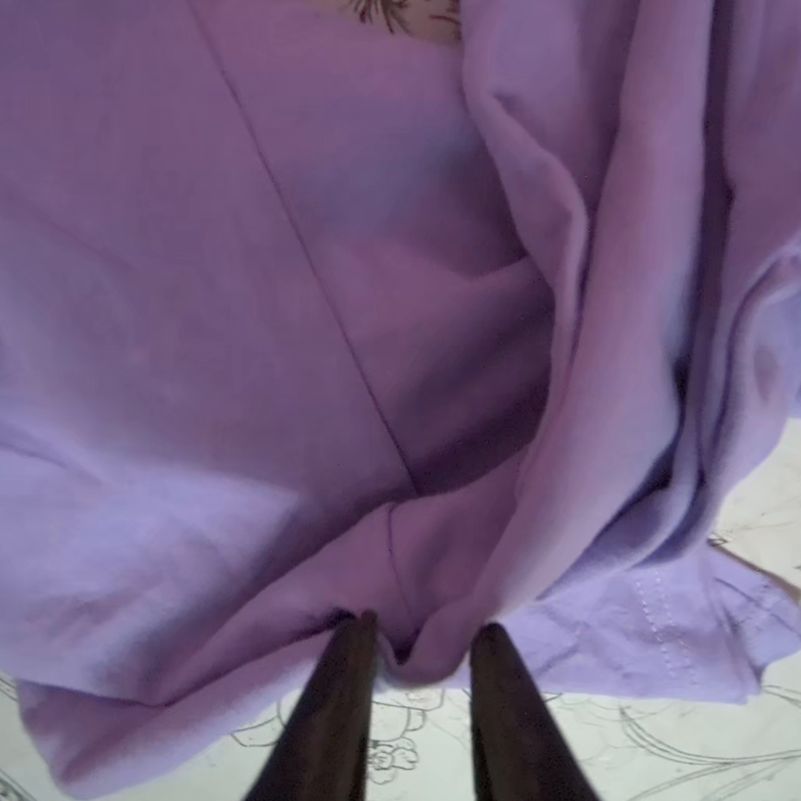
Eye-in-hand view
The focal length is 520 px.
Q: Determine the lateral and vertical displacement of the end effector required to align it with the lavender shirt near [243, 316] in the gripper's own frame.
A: 3.7 centimetres to the left, 4.6 centimetres up
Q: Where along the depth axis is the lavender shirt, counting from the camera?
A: approx. 10.8 centimetres
